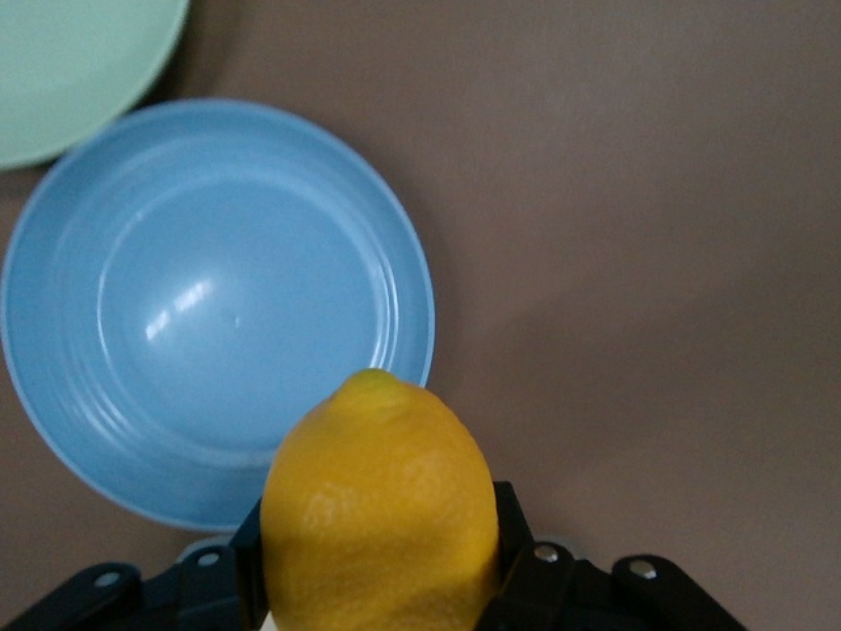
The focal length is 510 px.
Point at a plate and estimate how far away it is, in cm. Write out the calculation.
Location: (212, 262)
Opposite edges: (38, 428), (373, 170)
Span in the image = sqrt((373 - 38)^2 + (428 - 170)^2) = 423 px
Real span ≈ 19.0 cm
Depth = focal length * real span / span in the image = 510 * 19.0 / 423 = 22.9 cm
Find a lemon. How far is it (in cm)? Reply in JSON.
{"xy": [381, 533], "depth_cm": 10.6}
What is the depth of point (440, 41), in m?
0.245
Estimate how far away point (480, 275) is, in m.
0.256
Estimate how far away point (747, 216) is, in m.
0.256
